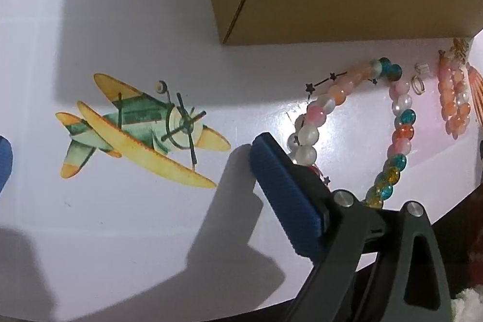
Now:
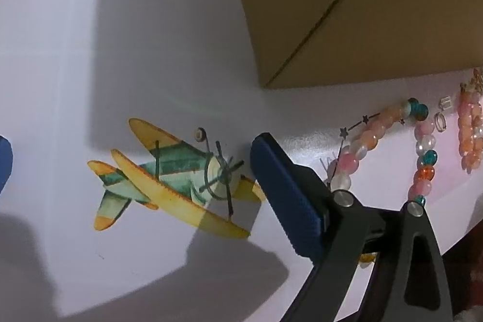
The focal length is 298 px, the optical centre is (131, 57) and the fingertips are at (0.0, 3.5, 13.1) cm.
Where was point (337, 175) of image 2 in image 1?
[304, 127]
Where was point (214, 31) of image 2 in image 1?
out of view
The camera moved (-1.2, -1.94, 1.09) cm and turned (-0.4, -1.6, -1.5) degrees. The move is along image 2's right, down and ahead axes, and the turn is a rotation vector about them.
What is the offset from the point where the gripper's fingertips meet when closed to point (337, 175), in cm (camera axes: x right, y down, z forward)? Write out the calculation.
In image 1: (304, 127)
Lens distortion: too large to triangulate
Depth ≈ 10.2 cm
Right of the camera ≈ 9.2 cm
Down from the camera ≈ 5.3 cm
From the fingertips = (right, down, depth) − fingertips = (9.2, 5.3, 10.2) − (0.0, 3.5, 13.1) = (9.2, 1.8, -2.9) cm
Between the fingers? no
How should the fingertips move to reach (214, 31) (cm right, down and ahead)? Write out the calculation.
In image 1: out of view, so can't triangulate
Depth ≈ 13.9 cm
Right of the camera = (x − centre x) × depth ÷ focal length = (214 − 131) × 13.9 ÷ 298 = 3.9 cm
Down from the camera = (y − centre y) × depth ÷ focal length = (31 − 57) × 13.9 ÷ 298 = -1.2 cm
From the fingertips = (right, down, depth) − fingertips = (3.9, -1.2, 13.9) − (0.0, 3.5, 13.1) = (3.9, -4.7, 0.8) cm
Between the fingers? no
